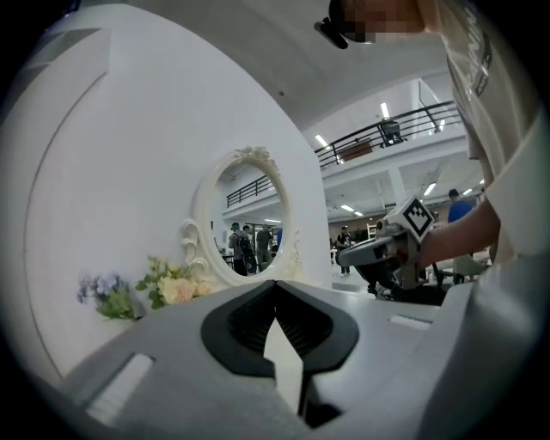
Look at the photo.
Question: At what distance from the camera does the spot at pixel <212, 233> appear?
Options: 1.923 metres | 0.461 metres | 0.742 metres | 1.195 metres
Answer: 0.461 metres

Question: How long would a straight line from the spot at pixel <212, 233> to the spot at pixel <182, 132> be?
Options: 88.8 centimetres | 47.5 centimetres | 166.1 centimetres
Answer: 47.5 centimetres

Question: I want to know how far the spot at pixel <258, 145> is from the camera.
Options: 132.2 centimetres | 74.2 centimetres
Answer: 74.2 centimetres

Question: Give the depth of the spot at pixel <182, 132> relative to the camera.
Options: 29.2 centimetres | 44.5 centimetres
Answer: 44.5 centimetres

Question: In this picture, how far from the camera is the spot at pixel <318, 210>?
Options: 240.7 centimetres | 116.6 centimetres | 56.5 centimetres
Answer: 116.6 centimetres

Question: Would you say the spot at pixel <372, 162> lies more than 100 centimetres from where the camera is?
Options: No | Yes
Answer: Yes

